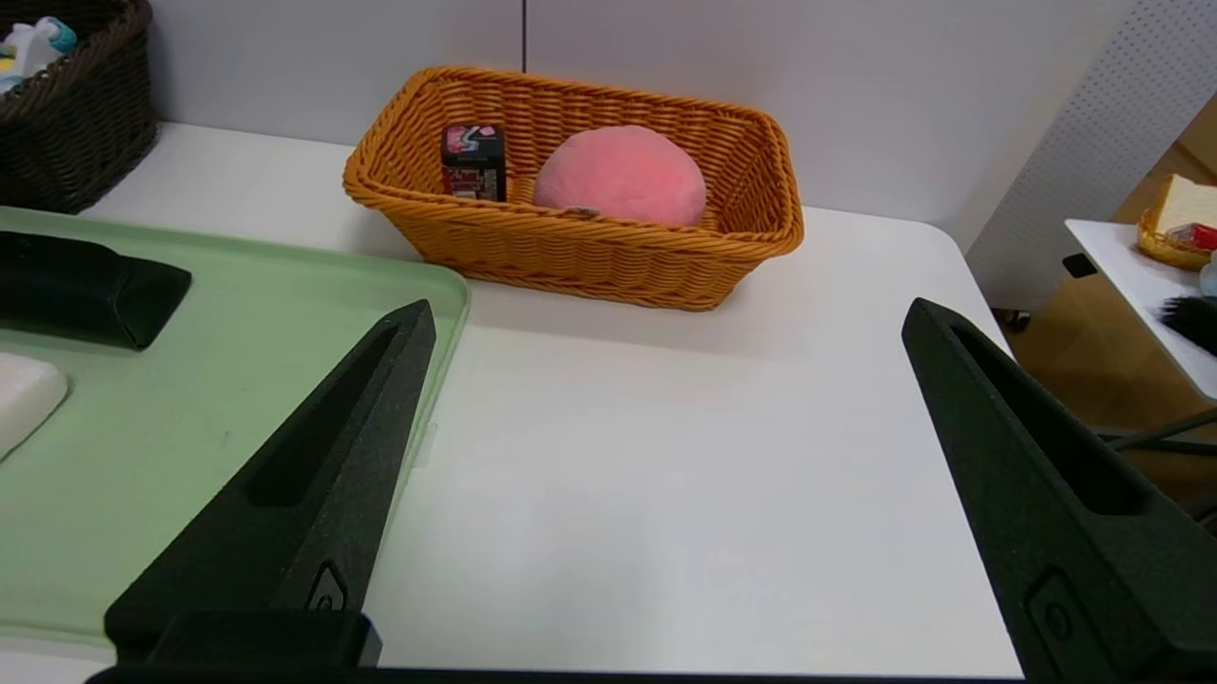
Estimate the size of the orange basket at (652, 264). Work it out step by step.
Real size ≈ 29.0 cm
Edge pixels: (351, 156), (802, 221)
Apparent size = sqrt((802 - 351)^2 + (221 - 156)^2) = 456 px
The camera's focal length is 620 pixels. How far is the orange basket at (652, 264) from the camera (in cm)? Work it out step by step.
Distance from the camera = focal length * real size / apparent size = 620 * 29.0 / 456 = 39.4 cm
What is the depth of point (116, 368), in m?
0.36
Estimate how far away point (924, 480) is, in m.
0.37
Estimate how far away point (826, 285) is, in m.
0.49
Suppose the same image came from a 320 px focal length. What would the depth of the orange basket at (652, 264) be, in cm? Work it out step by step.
Distance from the camera = focal length * real size / apparent size = 320 * 29.0 / 456 = 20.4 cm
